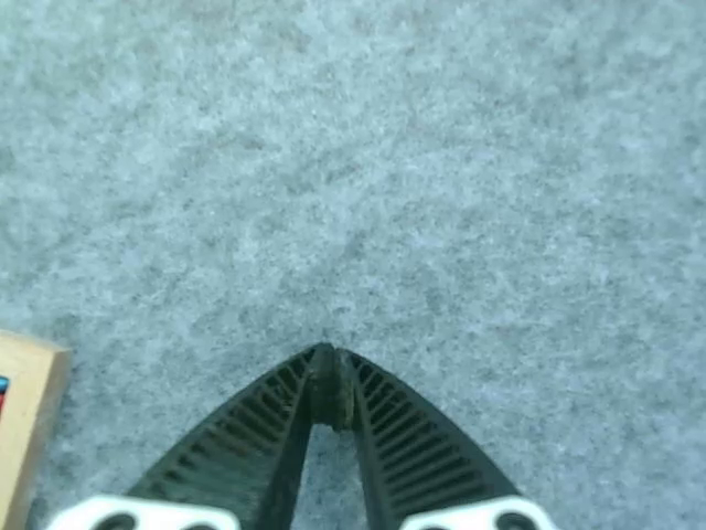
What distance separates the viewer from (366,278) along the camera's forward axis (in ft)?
0.424

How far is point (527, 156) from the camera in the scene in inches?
5.21

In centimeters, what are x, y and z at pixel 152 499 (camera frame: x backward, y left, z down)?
(-7.7, 3.3, 3.6)

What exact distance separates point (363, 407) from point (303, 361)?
0.81 inches

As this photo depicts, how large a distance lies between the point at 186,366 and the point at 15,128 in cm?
8.5

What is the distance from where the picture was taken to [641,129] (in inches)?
5.17

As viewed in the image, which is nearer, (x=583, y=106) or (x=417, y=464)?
(x=417, y=464)

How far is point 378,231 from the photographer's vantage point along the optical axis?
0.430ft

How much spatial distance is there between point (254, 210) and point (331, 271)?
0.027 m

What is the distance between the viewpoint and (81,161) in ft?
0.457

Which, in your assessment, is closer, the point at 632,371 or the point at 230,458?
the point at 230,458

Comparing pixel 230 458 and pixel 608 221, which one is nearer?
pixel 230 458

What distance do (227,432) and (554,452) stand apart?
0.080 metres

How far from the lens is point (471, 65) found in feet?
0.449

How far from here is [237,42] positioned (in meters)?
0.142

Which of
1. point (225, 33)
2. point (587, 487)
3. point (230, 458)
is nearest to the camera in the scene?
point (230, 458)

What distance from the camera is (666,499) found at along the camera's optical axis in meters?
0.120

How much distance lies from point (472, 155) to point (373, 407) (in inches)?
2.80

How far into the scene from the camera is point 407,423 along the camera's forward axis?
0.098m

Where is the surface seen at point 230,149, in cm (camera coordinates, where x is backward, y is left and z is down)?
(-13.7, 3.8, -3.2)

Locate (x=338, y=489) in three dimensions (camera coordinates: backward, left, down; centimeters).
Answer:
(-12.5, 0.7, 5.6)

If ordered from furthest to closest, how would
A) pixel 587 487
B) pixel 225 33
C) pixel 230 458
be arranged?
pixel 225 33, pixel 587 487, pixel 230 458

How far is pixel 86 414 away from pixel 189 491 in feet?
0.223
